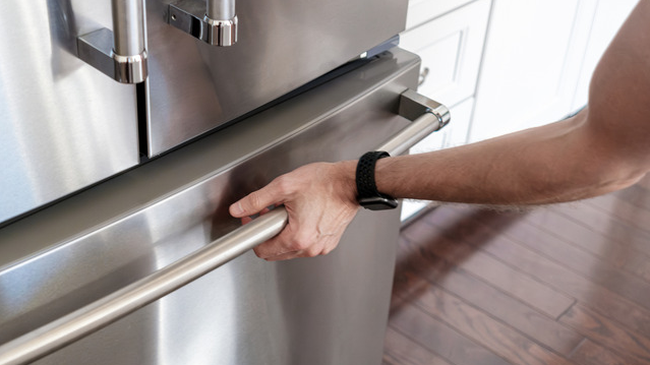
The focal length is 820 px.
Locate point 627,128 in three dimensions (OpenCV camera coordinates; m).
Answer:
(0.23, -0.04, 0.62)

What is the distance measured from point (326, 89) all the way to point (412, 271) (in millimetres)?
909

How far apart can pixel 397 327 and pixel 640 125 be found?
981 mm

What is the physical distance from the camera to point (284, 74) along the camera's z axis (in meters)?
0.73

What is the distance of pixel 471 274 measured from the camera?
1.68m

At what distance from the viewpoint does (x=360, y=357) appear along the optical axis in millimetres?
1111

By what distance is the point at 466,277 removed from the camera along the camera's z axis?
167cm

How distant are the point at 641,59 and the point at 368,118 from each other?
0.32 metres

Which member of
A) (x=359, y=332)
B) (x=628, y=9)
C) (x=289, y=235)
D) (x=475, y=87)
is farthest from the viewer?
(x=628, y=9)

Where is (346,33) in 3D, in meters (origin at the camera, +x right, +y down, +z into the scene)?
(0.02, -0.14, 0.78)

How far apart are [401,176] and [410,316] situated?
84cm

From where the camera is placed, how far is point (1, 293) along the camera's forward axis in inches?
22.0

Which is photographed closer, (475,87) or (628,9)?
(475,87)

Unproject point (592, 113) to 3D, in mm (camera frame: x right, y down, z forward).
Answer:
(208, -54, 642)

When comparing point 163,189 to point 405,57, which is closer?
point 163,189

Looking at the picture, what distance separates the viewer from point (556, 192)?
0.71 metres

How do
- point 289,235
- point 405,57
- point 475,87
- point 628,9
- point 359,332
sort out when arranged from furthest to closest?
point 628,9 → point 475,87 → point 359,332 → point 405,57 → point 289,235

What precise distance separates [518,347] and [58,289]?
1098 mm

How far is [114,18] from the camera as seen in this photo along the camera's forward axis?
1.63ft

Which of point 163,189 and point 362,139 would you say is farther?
point 362,139

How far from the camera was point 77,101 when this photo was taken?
56cm

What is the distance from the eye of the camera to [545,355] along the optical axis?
1502mm

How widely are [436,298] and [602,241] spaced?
0.44 metres
